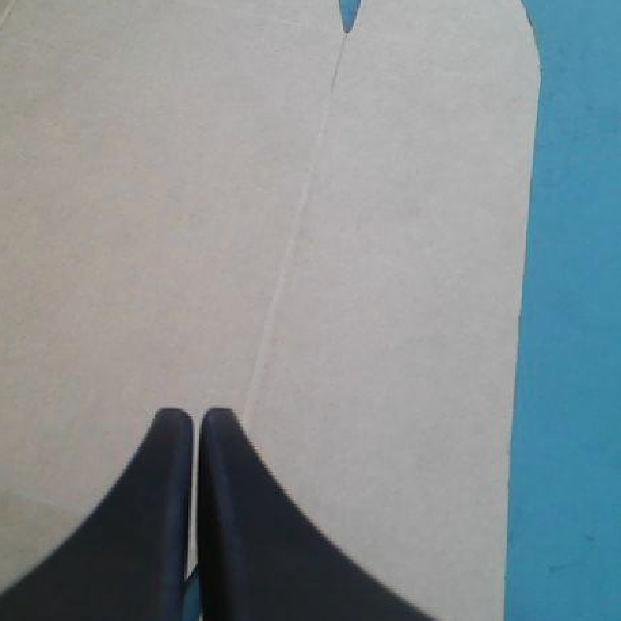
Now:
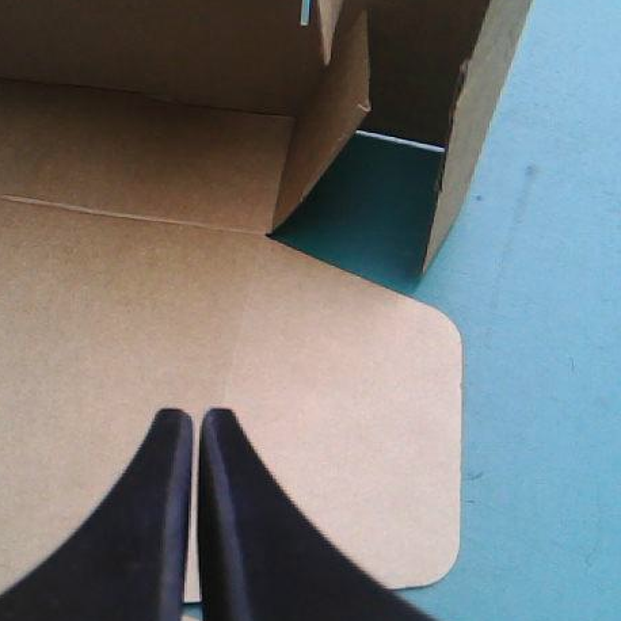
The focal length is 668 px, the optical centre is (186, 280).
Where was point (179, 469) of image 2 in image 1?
on the gripper
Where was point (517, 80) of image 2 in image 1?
out of view
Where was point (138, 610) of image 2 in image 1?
on the gripper
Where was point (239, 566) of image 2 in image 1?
on the gripper
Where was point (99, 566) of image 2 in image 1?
on the gripper
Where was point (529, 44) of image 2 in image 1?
out of view
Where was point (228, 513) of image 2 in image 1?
on the gripper
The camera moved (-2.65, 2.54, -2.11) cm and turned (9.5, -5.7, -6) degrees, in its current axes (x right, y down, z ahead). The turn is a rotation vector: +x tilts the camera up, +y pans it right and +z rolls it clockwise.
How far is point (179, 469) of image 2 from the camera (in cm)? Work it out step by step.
Same point in image 1: it moves with the camera, so can't triangulate
Estimated depth: about 9.5 cm
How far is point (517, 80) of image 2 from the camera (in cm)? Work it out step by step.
Same point in image 1: out of view, so can't triangulate
Estimated depth: about 41.2 cm
